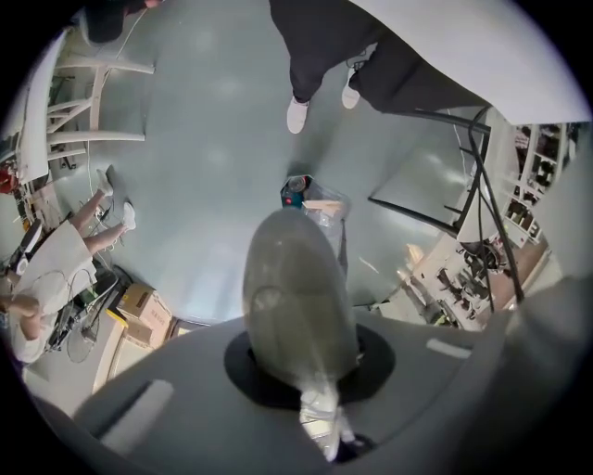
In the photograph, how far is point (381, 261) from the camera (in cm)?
148.3

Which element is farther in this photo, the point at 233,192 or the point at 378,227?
the point at 378,227

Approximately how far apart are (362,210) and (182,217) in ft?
4.67

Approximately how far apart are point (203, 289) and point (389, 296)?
2.81 meters

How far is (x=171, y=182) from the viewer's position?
73.4cm

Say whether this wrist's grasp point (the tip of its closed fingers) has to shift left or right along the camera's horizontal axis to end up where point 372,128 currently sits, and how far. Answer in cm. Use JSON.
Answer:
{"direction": "right", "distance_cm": 49.1}

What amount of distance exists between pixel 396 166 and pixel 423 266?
1.89m

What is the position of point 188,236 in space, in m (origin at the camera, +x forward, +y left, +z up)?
(0.976, 0.887, -0.001)

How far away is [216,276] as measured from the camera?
125.6 cm

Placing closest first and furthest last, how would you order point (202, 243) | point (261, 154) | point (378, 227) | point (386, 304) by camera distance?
point (261, 154), point (202, 243), point (378, 227), point (386, 304)

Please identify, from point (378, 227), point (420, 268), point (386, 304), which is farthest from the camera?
point (386, 304)

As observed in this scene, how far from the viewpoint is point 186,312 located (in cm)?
157.5

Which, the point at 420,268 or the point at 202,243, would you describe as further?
the point at 420,268

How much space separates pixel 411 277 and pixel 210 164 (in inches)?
115.80

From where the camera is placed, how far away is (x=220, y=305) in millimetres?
1538

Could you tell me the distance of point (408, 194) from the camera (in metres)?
1.04

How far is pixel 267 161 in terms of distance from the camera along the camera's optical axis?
0.79m

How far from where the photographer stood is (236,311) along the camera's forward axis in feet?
5.39

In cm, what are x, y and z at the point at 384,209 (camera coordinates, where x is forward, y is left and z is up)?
(109.9, -76.7, 23.5)

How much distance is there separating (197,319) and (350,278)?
2.31 m

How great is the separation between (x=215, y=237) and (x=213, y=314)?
1.34 meters

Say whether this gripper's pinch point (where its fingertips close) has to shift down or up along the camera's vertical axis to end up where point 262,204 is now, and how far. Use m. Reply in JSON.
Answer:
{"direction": "up", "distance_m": 0.272}

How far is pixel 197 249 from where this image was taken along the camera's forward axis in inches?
41.53

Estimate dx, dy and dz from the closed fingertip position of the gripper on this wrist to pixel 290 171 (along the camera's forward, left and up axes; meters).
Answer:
(0.736, 0.052, 0.468)

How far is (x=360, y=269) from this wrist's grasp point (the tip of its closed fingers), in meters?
1.60

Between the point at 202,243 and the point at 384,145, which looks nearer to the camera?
the point at 384,145

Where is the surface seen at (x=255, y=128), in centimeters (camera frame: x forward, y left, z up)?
(67.3, 24.2, 62.1)
